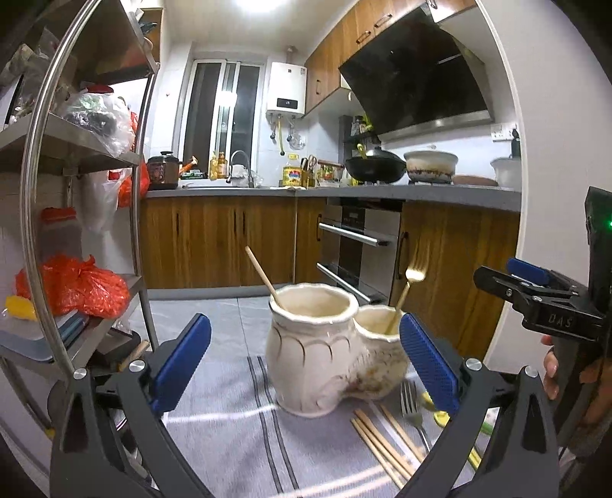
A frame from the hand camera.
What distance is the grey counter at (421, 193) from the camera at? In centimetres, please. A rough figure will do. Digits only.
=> 56
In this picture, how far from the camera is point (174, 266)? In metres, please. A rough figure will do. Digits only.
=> 1.45
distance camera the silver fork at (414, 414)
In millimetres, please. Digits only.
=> 203
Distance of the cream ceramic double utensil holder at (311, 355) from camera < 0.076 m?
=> Nope
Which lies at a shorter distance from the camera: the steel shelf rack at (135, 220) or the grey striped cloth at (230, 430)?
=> grey striped cloth
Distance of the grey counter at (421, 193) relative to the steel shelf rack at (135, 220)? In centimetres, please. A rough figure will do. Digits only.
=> 90
